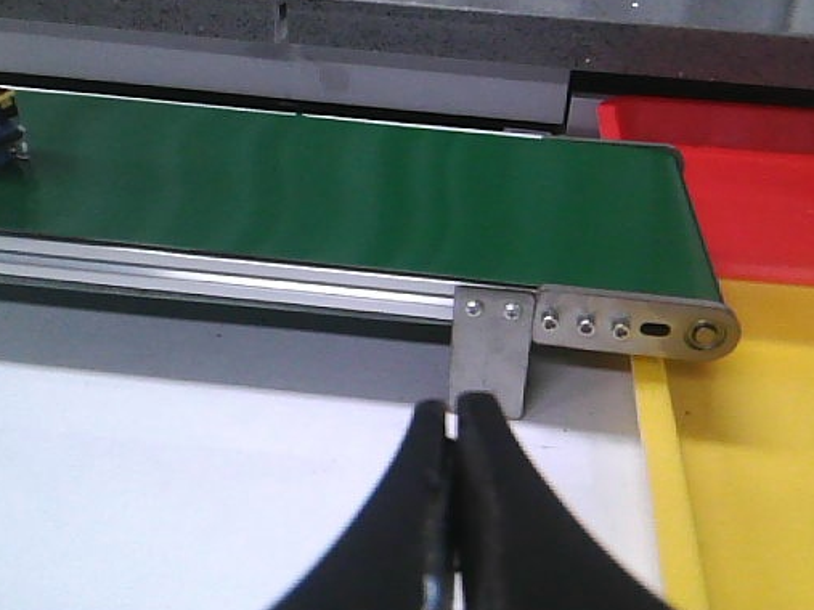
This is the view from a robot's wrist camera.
(1) Please report the distance between the fingertips and the green conveyor belt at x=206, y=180. A rough figure will do. Don't use digits.
Solution: thirty centimetres
(2) How far across, left or right, is the yellow tray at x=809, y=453 from the jaws? A rough figure will do. Don't use digits.
Solution: right: fifteen centimetres
(3) How much farther forward along the tool axis is the yellow tray than the fingertips? A rough figure will do. Don't use digits.
Solution: nineteen centimetres
